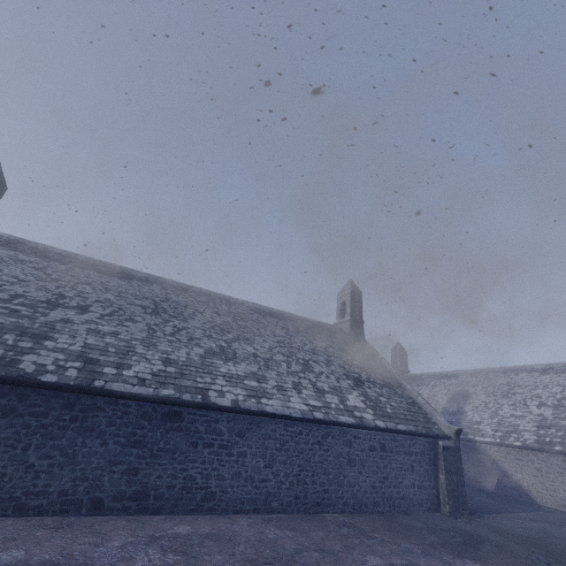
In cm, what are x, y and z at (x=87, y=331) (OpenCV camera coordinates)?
(-672, 165, 970)

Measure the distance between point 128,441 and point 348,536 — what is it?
6.70m

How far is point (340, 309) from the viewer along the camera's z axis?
71.3ft

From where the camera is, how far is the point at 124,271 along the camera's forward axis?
1521 cm

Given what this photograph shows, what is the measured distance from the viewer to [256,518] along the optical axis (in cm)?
834

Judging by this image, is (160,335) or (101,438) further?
(160,335)

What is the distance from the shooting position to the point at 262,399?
10.2 m

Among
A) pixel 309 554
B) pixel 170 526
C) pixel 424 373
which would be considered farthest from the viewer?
pixel 424 373

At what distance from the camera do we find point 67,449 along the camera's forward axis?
7277mm

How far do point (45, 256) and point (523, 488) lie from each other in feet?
96.4

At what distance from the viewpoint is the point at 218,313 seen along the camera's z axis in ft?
49.3

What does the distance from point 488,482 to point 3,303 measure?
27497 millimetres

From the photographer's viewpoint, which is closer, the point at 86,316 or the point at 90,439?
the point at 90,439

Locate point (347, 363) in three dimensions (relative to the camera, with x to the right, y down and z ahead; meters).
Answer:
(3.55, 4.43, 15.66)

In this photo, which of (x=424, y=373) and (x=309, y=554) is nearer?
(x=309, y=554)

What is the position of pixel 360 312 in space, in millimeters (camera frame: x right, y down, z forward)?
(5738, 2197, 20984)

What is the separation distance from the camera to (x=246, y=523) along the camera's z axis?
7.91m

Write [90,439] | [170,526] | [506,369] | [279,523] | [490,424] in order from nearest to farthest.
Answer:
[170,526]
[90,439]
[279,523]
[490,424]
[506,369]

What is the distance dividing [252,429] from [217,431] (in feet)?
3.82

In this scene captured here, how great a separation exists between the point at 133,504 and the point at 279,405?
493 centimetres

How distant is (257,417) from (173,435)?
271 cm

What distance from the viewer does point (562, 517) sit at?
44.5 feet

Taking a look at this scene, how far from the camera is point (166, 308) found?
43.9 feet
